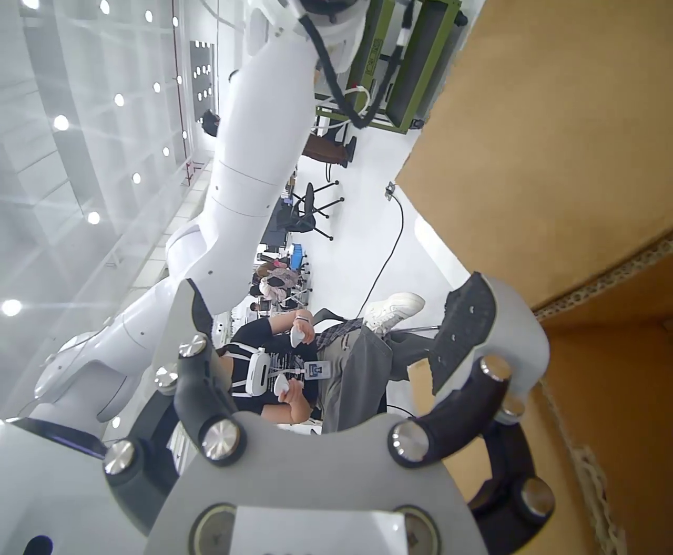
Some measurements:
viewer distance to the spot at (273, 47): 186 millimetres
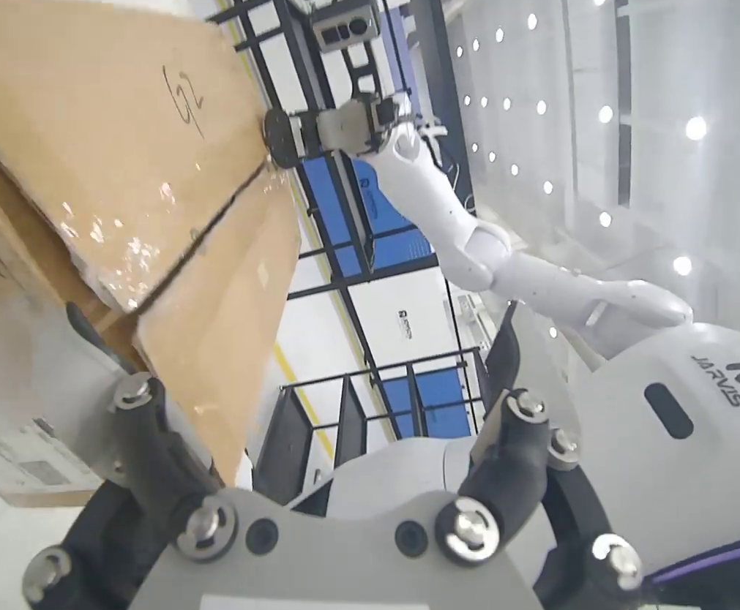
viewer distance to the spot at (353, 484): 553 millimetres
